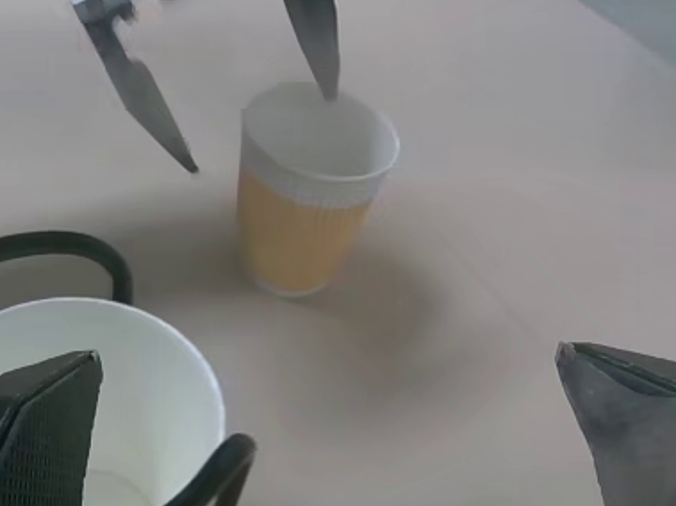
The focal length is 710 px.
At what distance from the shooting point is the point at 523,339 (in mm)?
382

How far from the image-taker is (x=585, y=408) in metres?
0.098

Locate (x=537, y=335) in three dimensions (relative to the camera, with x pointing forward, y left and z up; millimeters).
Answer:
(387, -107, -45)

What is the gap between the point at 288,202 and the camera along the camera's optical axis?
310 millimetres

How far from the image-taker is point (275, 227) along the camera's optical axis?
324mm

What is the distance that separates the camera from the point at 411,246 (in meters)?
0.410

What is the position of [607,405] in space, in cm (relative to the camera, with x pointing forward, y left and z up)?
(9.2, -3.4, -2.0)

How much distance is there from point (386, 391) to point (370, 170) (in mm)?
104

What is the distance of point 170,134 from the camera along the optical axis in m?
0.291

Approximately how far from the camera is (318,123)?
13.26 inches

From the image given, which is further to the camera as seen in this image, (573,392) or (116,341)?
(116,341)

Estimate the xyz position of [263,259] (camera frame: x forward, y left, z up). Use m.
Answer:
(0.342, 0.037, -0.003)

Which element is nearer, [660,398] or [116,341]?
[660,398]

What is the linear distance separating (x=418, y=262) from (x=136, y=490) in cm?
21.0

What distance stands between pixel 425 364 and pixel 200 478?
0.214 m

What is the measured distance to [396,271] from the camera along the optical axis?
0.392m

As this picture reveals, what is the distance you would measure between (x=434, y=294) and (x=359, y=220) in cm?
7.8

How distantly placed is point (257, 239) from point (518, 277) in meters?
0.165

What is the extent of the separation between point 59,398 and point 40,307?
11.3cm

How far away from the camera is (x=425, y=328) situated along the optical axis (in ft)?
1.203
